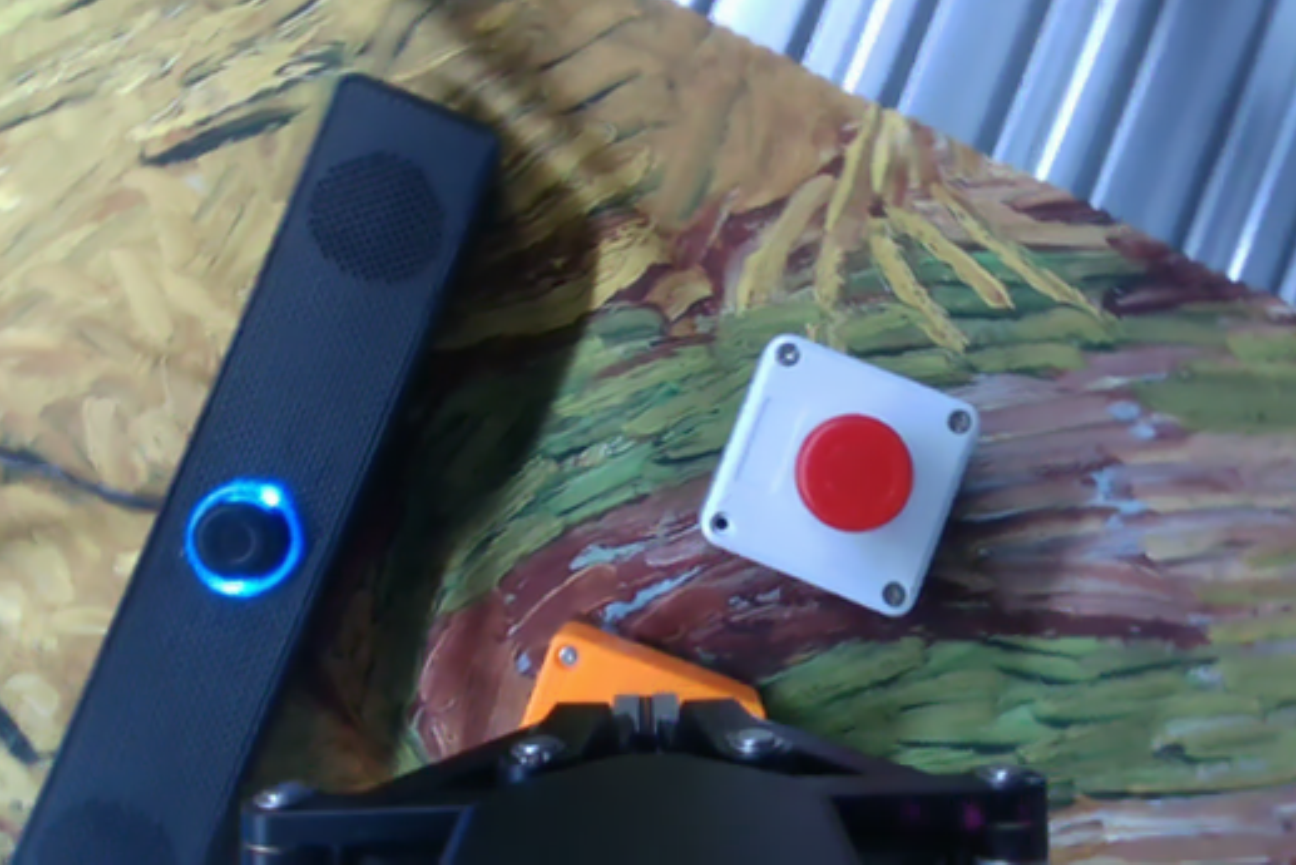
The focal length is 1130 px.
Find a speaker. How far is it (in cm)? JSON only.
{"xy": [327, 347], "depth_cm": 37.2}
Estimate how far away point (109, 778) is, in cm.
36.4
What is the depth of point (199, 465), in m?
0.369
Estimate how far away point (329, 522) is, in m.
0.370
